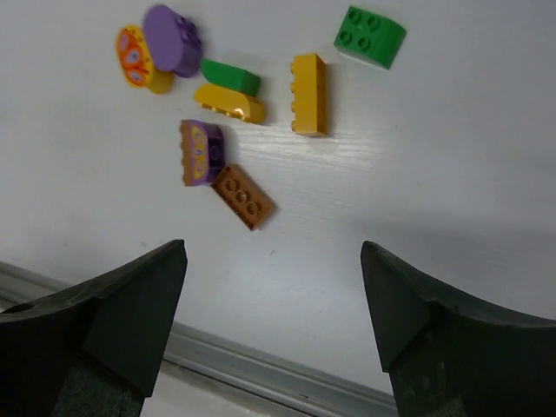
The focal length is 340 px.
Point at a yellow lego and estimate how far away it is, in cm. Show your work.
Pixel: (307, 69)
Opposite edges: (307, 54), (309, 136)
Size in pixels = √((309 - 307)² + (136 - 54)²) = 82 px
Physical size ≈ 6.6 cm
Distance from the camera = focal length · physical size / size in pixels = 340 · 6.6 / 82 = 27.4 cm
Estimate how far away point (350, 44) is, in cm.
27.4
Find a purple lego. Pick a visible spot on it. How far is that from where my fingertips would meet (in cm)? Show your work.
Where the fingertips would meet: at (272, 249), depth ≈ 14.9 cm
Purple lego: at (175, 45), depth ≈ 31.6 cm
Ahead = object depth - fingertip depth = 31.6 - 14.9 = 16.7 cm
Right of the fingertips ≈ -9.8 cm
Down from the fingertips ≈ -16.9 cm
Total distance = √(ahead² + right² + down²) = √(16.7² + (-9.8)² + (-16.9)²) = 25.7 cm
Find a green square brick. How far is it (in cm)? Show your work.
Pixel: (367, 36)
Opposite edges: (341, 25), (398, 48)
Size in pixels = √((398 - 341)² + (48 - 25)²) = 61 px
Physical size ≈ 5.0 cm
Distance from the camera = focal length · physical size / size in pixels = 340 · 5.0 / 61 = 27.9 cm
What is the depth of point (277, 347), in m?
0.350
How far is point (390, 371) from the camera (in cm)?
11.0
